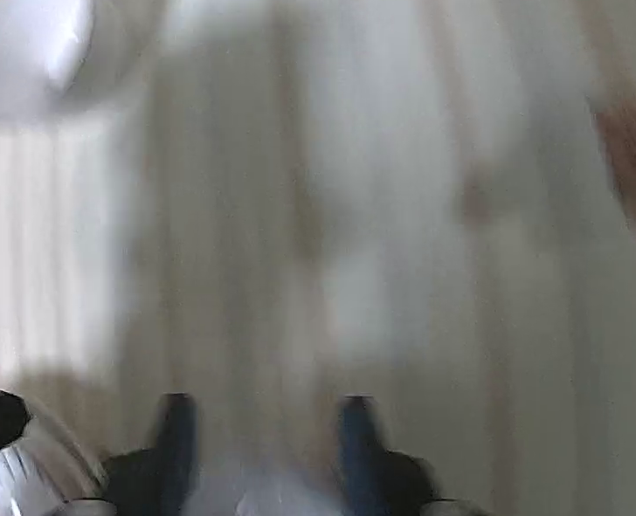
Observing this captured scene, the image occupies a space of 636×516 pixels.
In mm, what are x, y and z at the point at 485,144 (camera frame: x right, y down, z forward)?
(75, -51, 228)

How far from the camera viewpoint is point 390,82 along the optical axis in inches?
9.73

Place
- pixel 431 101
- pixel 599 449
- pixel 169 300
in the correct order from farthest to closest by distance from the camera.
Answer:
pixel 169 300 > pixel 431 101 > pixel 599 449

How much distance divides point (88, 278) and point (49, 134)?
0.375 feet

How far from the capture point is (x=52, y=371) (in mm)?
316

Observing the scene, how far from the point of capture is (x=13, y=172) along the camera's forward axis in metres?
0.350

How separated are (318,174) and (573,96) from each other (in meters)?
0.127

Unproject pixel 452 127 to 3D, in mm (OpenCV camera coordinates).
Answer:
(62, -59, 235)

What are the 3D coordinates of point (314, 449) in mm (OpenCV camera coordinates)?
(0, 91, 246)

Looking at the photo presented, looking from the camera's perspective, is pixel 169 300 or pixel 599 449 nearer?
pixel 599 449

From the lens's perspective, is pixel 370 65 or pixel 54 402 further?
pixel 54 402

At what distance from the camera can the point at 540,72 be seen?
0.220 meters

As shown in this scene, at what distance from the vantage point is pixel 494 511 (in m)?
0.212

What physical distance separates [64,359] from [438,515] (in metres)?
0.298

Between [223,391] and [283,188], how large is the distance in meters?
0.108

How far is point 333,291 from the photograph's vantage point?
25.0 cm

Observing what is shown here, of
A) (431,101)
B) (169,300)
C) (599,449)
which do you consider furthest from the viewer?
(169,300)

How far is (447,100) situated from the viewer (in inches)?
9.29

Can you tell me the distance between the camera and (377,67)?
250 millimetres

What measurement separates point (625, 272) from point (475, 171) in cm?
8.0

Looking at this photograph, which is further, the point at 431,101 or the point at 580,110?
the point at 431,101

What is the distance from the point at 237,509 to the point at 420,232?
169 mm

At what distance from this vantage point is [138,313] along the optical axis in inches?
11.47
